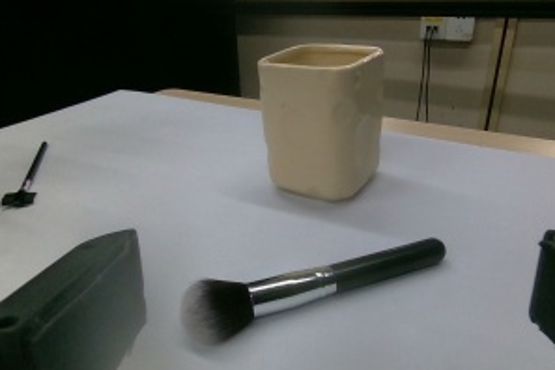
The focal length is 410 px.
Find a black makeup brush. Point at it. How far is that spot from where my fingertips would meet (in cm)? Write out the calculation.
Where the fingertips would meet: pixel (332, 239), depth ≈ 11.2 cm
Black makeup brush: pixel (307, 284), depth ≈ 23.3 cm
Forward = object depth − fingertip depth = 23.3 − 11.2 = 12.1 cm
Right of the fingertips ≈ -0.5 cm
Down from the fingertips ≈ 3.3 cm
Straight-line distance = √(forward² + right² + down²) = √(12.1² + (-0.5)² + 3.3²) = 12.6 cm
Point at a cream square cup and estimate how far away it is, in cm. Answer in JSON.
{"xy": [322, 116], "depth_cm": 29.2}
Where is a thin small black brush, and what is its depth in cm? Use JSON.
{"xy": [25, 180], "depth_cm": 40.0}
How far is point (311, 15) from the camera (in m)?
1.191
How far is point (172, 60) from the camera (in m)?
1.477
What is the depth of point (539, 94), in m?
1.336
